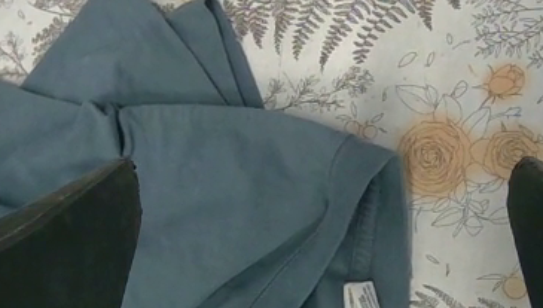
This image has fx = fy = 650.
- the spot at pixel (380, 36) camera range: 364mm.
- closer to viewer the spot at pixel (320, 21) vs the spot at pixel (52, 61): The spot at pixel (320, 21).
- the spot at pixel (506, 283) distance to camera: 320mm.
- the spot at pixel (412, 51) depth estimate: 355mm.
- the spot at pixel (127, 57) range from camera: 407mm.
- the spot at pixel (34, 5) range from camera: 466mm.
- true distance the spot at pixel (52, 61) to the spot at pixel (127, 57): 67mm.
